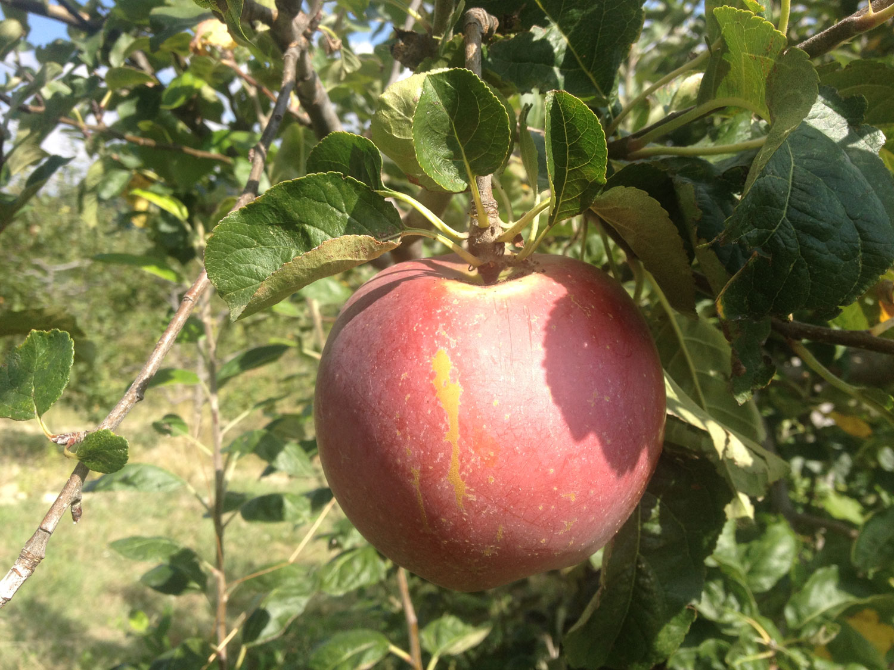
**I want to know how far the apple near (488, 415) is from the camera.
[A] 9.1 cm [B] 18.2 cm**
B

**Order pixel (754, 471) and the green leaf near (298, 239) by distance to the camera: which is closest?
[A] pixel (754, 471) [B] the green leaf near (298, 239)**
B

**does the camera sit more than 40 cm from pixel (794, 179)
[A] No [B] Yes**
A

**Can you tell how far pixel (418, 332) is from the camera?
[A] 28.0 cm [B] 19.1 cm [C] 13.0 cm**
B

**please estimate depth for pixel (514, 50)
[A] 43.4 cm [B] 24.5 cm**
B

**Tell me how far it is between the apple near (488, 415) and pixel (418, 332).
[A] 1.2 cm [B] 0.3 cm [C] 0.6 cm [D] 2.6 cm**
D

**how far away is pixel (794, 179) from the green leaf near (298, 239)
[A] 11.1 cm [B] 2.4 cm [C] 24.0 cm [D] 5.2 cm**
A

